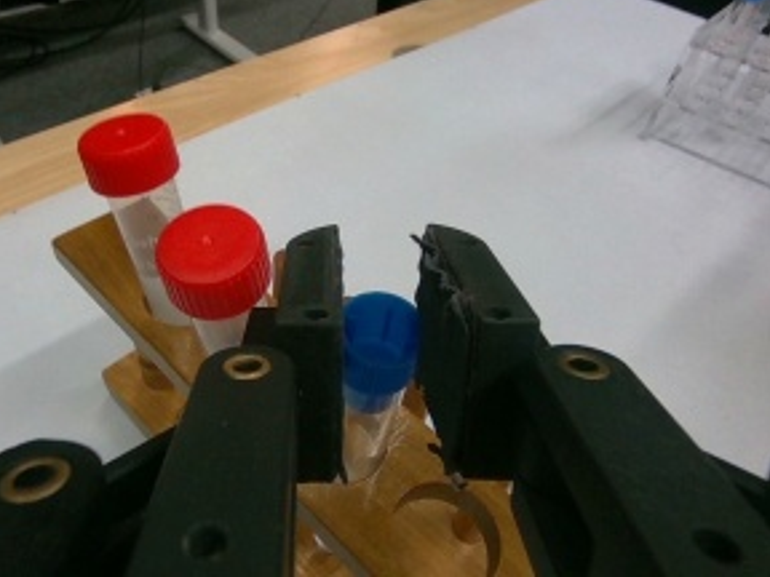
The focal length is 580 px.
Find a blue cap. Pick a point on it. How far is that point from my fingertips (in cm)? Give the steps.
Where the fingertips would meet: pixel (375, 296), depth ≈ 11.4 cm
Blue cap: pixel (383, 329), depth ≈ 9.1 cm
Ahead = object depth − fingertip depth = 9.1 − 11.4 = -2.3 cm
Right of the fingertips ≈ -0.1 cm
Down from the fingertips ≈ 0.4 cm
Straight-line distance = √(ahead² + right² + down²) = √((-2.3)² + (-0.1)² + 0.4²) = 2.3 cm
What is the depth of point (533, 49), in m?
0.483
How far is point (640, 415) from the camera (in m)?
0.063
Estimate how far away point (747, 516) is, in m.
0.049
